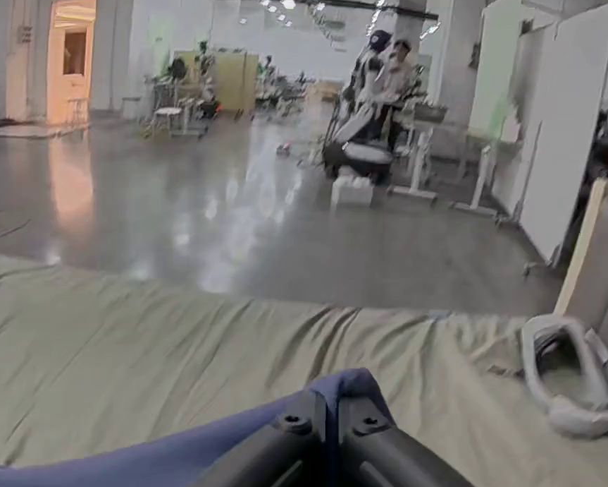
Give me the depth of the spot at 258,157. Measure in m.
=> approx. 4.75 m
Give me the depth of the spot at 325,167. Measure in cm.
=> approx. 426 cm
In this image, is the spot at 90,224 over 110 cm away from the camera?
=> yes
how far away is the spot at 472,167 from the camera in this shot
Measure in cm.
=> approx. 488 cm
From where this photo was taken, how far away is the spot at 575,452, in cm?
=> approx. 53 cm
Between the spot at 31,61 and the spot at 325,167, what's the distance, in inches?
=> approx. 238 in
